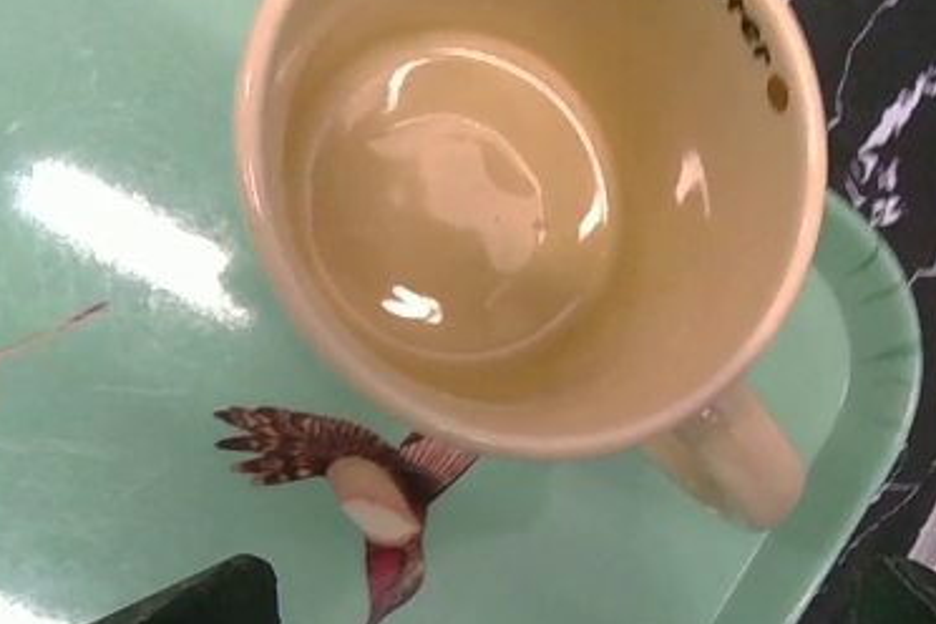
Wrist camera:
### Q: lateral offset of the tray located at x=139, y=391 from the end effector's fingertips.
Options: right by 0.092 metres | left by 0.092 metres
left by 0.092 metres

### how much further forward from the gripper tips to the yellow mug located at x=529, y=152
Options: 0.029 metres | 0.070 metres | 0.108 metres | 0.045 metres
0.108 metres

### How much reach is still needed along the approach axis to get level with the tray located at x=139, y=391?
Options: 0.063 metres | 0.099 metres
0.063 metres

